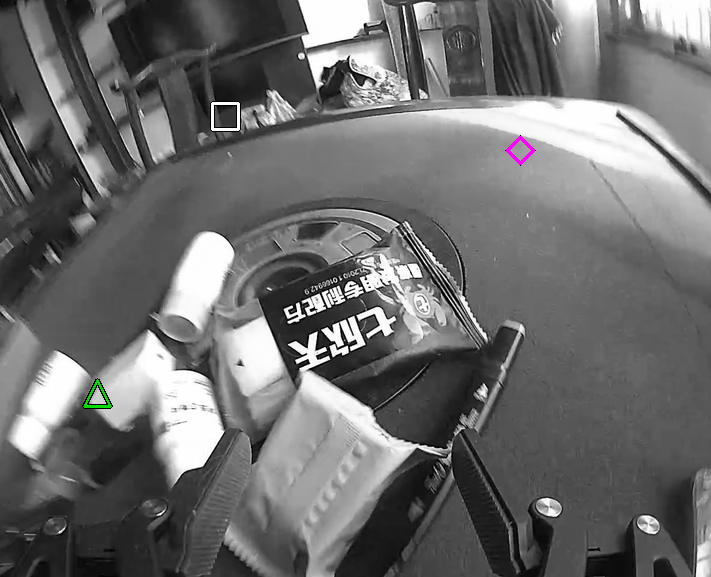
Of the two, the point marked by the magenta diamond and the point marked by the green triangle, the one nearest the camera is the point marked by the green triangle.
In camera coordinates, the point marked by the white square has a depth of 85.2 in.
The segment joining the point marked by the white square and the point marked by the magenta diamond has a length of 90.8 in.
